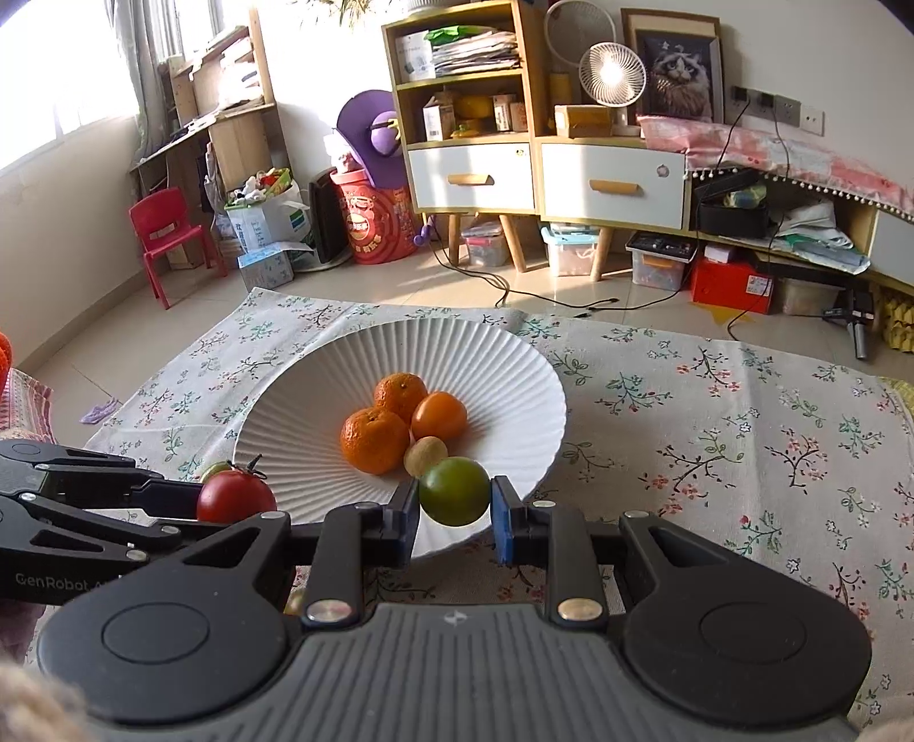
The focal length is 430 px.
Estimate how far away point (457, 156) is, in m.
1.022
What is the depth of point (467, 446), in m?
0.262
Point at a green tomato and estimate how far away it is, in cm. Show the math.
Location: (455, 490)
Opposite edges: (455, 456), (455, 525)
Size in pixels = 525 - 456 = 69 px
True size ~ 2.4 cm
Depth = focal length * true size / size in pixels = 430 * 2.4 / 69 = 15.0 cm
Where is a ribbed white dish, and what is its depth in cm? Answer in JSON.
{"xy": [509, 387], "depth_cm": 27.6}
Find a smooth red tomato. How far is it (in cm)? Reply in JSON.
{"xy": [233, 495], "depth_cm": 15.8}
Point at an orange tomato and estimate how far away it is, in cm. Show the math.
Location: (439, 415)
Opposite edges: (412, 416), (466, 416)
Size in pixels = 466 - 412 = 54 px
True size ~ 3.3 cm
Depth = focal length * true size / size in pixels = 430 * 3.3 / 54 = 26.3 cm
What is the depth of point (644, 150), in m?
0.799
